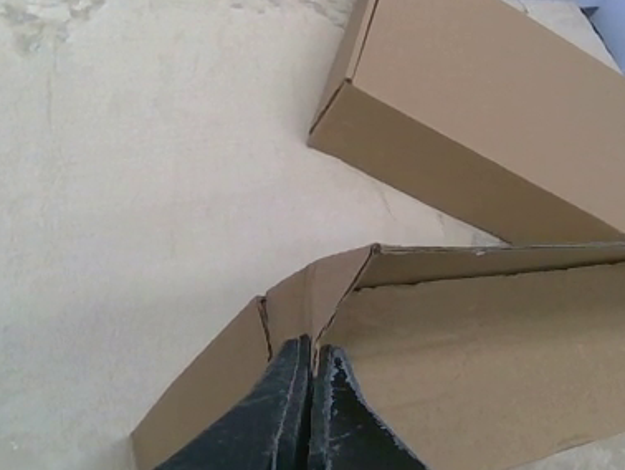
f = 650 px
1. Compute the depth of pixel (x=194, y=348) in camera coordinates. (Unit: cm) Number only.
35.3
2. Pixel (x=329, y=384) is how far from the camera, in cm? Number only.
11.4
3. If I'm looking through this camera, how far away is pixel (x=620, y=40), in cm? Number only.
75.2
4. Quick one: depth of pixel (x=430, y=128), in cm? Number only.
42.1
5. Determine whether pixel (x=395, y=356) is positioned at a distance of less than 10 cm from the camera.
no
6. Q: distance between pixel (x=329, y=384) and pixel (x=194, y=348), in cm? Number only.
25.0
7. Can you tell how far pixel (x=22, y=156) is from the camera, in cm? Number only.
36.8
8. Guess how far pixel (x=270, y=33) is from the lens. (Unit: cm) Number only.
49.4
